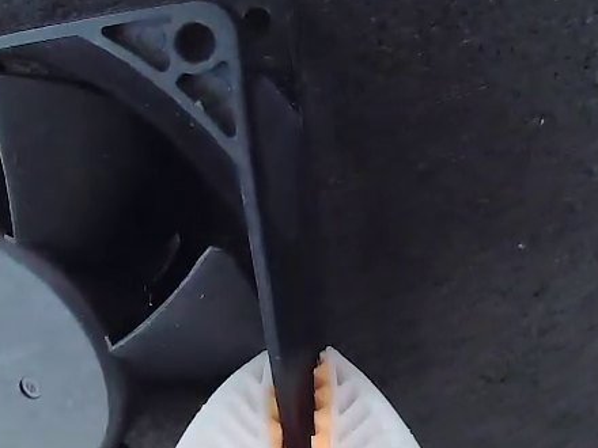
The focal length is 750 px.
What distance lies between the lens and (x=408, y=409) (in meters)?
0.135

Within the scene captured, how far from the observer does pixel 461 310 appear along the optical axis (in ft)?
0.407

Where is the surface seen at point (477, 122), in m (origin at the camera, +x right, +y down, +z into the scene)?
(0.027, -0.016, 0.110)

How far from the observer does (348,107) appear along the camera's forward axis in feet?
0.372

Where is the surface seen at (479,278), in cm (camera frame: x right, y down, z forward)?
(3.0, 0.9, 12.1)

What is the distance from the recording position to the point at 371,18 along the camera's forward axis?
0.351 feet

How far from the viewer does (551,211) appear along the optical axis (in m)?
0.114

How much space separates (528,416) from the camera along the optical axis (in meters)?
0.130

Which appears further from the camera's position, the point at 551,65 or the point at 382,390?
the point at 382,390

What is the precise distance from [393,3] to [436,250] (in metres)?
0.041

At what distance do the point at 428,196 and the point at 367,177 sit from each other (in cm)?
1.0

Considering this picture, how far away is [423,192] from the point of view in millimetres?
117

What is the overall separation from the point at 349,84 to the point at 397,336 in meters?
0.045

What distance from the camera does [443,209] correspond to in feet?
0.385

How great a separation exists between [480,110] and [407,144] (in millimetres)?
13

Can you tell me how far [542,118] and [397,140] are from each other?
2.3 cm

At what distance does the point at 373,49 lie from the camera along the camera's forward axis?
0.358 feet

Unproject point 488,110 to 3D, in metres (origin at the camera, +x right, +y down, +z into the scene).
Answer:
(0.029, -0.017, 0.109)

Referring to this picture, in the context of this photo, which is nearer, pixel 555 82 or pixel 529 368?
pixel 555 82
